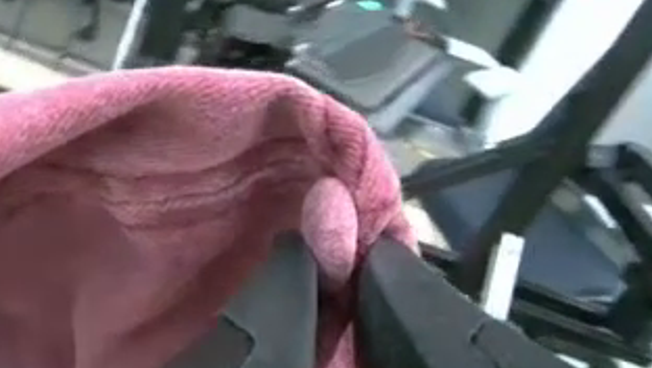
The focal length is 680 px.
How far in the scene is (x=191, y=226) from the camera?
0.13 metres

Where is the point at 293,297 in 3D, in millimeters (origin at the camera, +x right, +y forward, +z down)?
(-4, 80, 13)

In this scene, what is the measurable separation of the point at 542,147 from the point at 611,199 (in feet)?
0.95

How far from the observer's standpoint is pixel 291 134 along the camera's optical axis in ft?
0.40

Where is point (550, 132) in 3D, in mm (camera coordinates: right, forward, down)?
(229, 713, -54)

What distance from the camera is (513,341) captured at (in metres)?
0.07

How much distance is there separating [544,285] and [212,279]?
81.2 centimetres

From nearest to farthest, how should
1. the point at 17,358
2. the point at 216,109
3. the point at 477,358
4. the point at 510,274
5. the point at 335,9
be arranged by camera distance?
the point at 477,358
the point at 216,109
the point at 17,358
the point at 510,274
the point at 335,9

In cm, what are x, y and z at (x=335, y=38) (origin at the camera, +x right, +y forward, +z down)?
(1.5, 121.0, -26.2)

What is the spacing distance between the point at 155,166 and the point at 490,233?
0.70 meters

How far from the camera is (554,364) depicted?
0.07 m

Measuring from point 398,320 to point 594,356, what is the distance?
2.866ft

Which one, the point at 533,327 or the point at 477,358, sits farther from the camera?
the point at 533,327

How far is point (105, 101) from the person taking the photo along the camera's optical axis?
0.378 feet

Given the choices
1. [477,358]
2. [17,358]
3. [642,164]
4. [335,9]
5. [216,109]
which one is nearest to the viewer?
[477,358]

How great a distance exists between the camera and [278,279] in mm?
85

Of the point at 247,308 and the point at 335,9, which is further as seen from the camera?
the point at 335,9

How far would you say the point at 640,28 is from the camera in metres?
0.64

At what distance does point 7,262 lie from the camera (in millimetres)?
140

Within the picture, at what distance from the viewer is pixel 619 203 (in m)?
0.93

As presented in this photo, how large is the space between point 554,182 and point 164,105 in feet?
2.19

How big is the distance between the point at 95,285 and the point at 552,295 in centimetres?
82.0

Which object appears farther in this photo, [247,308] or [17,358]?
[17,358]
